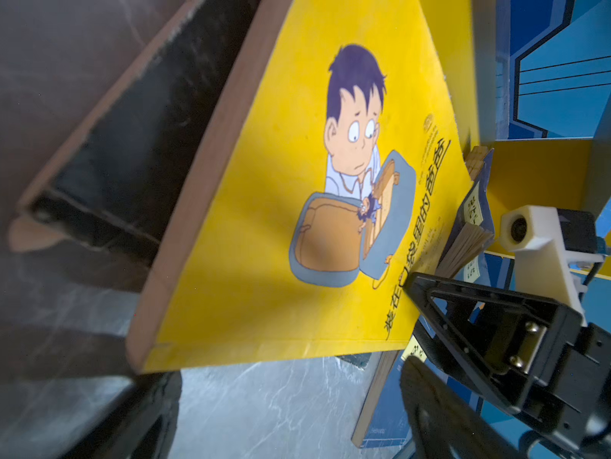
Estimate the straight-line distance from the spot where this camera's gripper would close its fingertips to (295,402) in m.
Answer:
0.084

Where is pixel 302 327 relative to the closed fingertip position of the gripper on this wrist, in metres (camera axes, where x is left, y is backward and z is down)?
(-0.004, -0.007, -0.013)

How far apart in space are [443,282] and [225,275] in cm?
15.7

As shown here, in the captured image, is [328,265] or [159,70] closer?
[159,70]

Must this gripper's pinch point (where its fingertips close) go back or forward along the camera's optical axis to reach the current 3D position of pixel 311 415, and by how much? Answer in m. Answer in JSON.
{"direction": "forward", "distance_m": 0.084}

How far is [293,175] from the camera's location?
8.0 cm

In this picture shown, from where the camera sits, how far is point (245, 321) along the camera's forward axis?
0.078 m

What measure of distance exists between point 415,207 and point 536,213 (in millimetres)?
107

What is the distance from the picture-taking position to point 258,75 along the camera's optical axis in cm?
6.5

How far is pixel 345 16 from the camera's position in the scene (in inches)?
3.16

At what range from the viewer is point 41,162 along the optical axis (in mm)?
58

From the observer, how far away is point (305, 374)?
16.3cm

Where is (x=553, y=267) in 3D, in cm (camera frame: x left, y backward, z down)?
(-17.7, -19.4, 2.6)

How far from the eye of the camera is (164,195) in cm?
6.8

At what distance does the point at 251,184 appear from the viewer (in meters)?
0.069

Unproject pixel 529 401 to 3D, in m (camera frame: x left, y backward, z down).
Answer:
(-0.130, -0.158, 0.093)

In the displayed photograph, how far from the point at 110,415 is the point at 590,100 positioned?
90.1cm

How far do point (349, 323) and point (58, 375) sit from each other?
0.112 m

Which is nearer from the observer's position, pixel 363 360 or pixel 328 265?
pixel 328 265

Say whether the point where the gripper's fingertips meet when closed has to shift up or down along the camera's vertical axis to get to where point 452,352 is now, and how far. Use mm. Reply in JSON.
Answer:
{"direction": "down", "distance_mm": 22}

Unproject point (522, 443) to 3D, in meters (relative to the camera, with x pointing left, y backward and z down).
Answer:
(-0.179, -0.226, 0.166)

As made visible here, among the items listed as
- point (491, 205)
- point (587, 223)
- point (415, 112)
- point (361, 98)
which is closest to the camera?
point (361, 98)

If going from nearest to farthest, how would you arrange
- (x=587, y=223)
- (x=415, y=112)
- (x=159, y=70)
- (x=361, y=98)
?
(x=159, y=70), (x=361, y=98), (x=415, y=112), (x=587, y=223)

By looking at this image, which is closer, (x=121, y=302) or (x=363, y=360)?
(x=121, y=302)

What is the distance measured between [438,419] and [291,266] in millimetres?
60

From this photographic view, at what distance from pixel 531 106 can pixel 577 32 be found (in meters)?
0.190

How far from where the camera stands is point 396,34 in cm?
10.4
